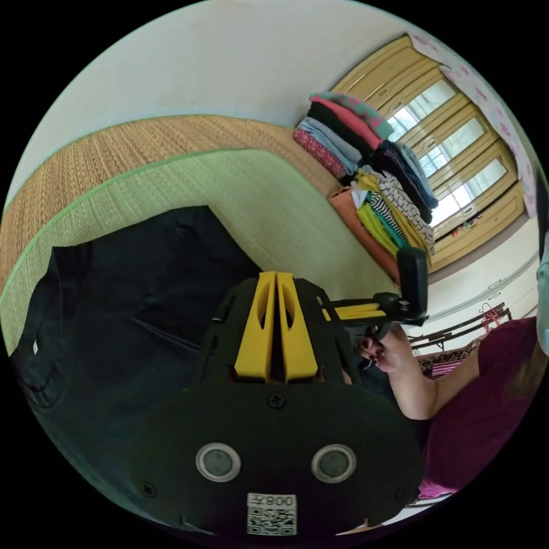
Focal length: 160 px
Tell me the distance from the camera to point <164, 182>. No need to be exact.
Answer:
roughly 21cm
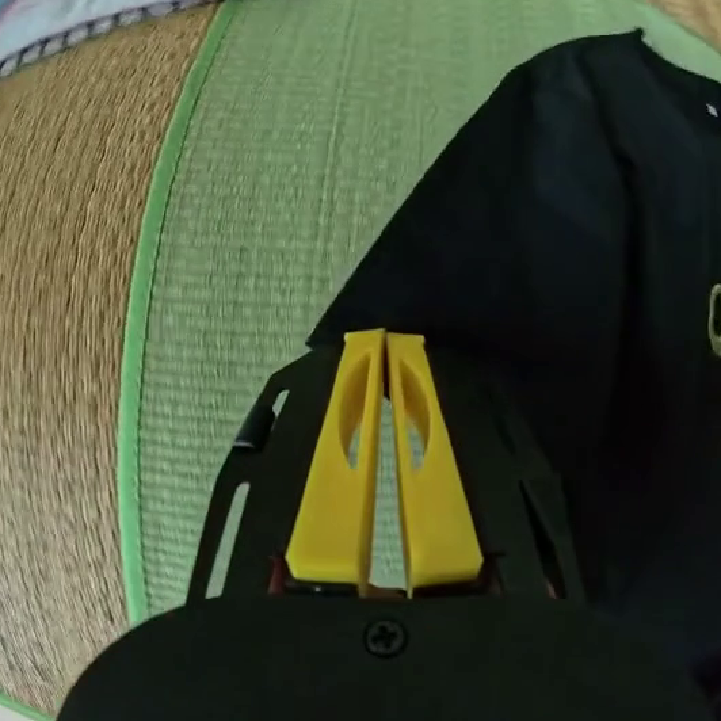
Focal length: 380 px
Tell me the distance from the camera to point <168, 437>. No need to be exact.
Answer:
roughly 20cm
